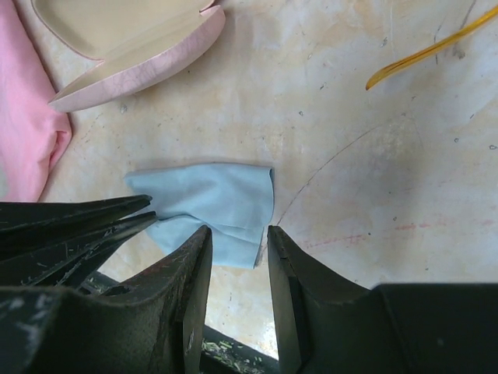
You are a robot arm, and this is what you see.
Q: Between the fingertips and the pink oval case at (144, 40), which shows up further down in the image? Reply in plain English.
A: In the image, the fingertips appear further down.
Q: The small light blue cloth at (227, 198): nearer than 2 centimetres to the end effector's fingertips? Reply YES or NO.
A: NO.
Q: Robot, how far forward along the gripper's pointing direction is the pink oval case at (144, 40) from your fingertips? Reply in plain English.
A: The gripper's remaining advance to be level with the pink oval case at (144, 40) is 0.140 metres.
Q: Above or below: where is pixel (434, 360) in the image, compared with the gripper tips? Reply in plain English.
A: Pixel (434, 360) appears below the gripper tips in the image.
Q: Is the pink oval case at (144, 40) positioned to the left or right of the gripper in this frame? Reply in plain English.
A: Horizontally, the pink oval case at (144, 40) is offset from the gripper to the left.
